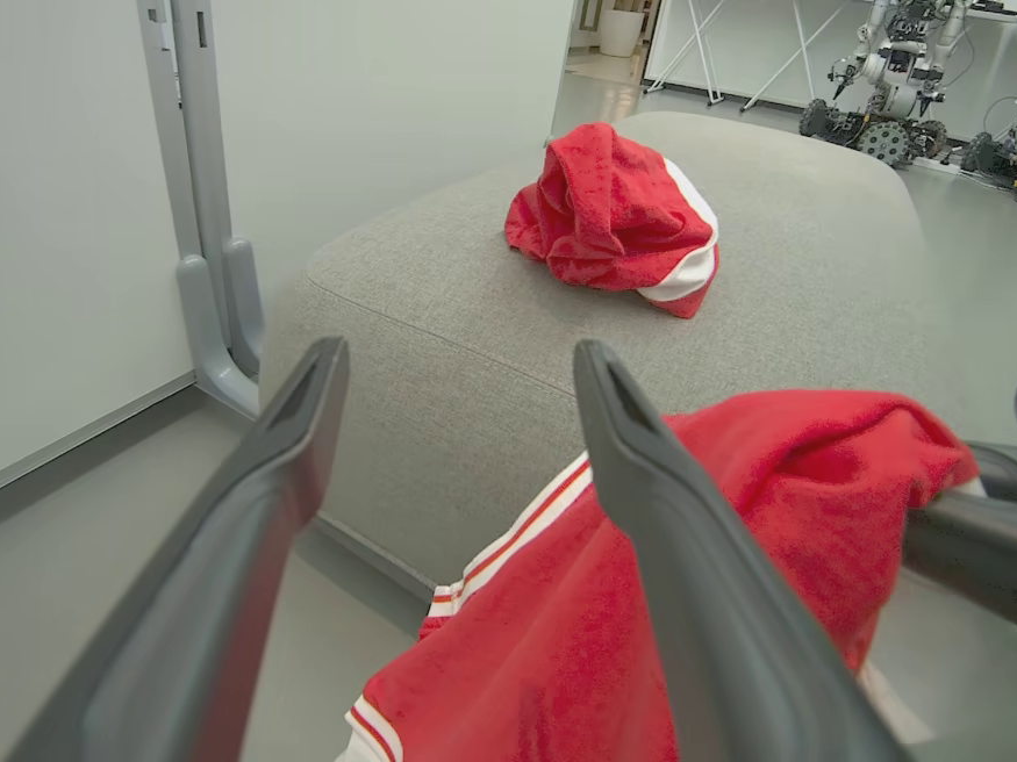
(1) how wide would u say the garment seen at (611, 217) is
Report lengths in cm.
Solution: Roughly 14.1 centimetres
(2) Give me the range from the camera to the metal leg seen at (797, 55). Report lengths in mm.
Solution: Roughly 3236 millimetres
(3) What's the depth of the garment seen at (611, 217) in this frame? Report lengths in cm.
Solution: Roughly 36.3 centimetres
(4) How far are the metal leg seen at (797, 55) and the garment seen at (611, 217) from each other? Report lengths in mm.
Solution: Roughly 3777 millimetres
